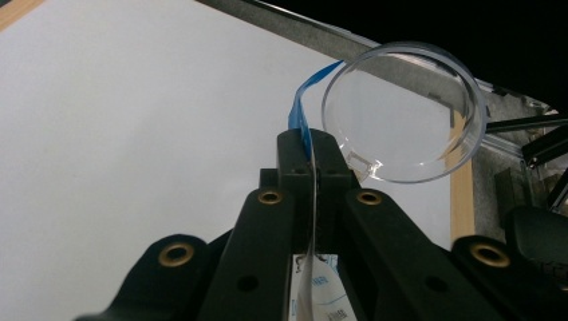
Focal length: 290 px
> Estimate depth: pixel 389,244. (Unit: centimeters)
approx. 6.1 centimeters
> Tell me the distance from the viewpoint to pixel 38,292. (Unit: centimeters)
approx. 20.1 centimeters
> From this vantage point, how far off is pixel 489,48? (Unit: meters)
approx. 1.152 meters
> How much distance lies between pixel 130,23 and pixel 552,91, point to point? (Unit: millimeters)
approx. 1606 millimeters
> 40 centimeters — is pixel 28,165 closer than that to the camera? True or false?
true
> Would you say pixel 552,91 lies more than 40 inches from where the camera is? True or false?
true
